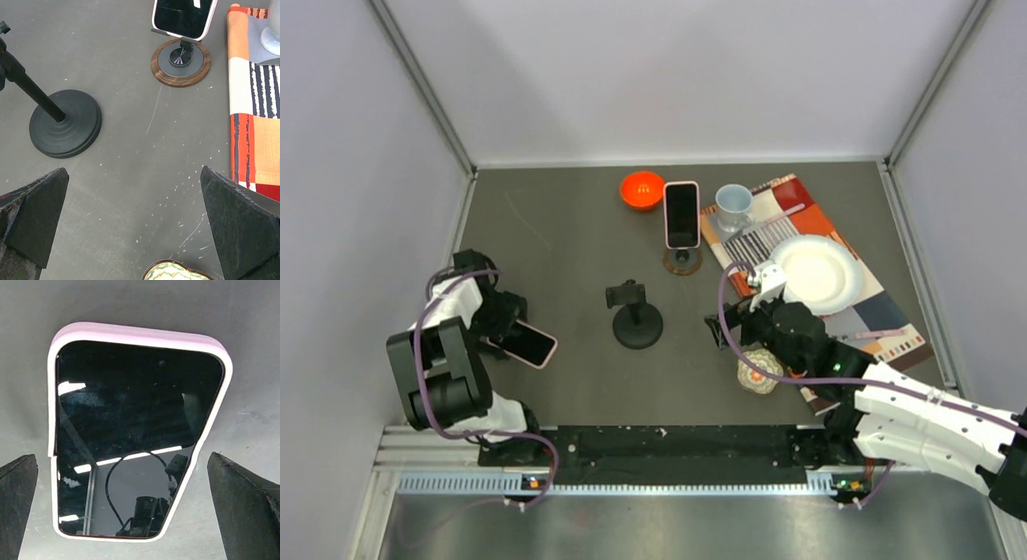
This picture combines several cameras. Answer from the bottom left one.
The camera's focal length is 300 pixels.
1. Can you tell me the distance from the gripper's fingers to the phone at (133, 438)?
0.014 m
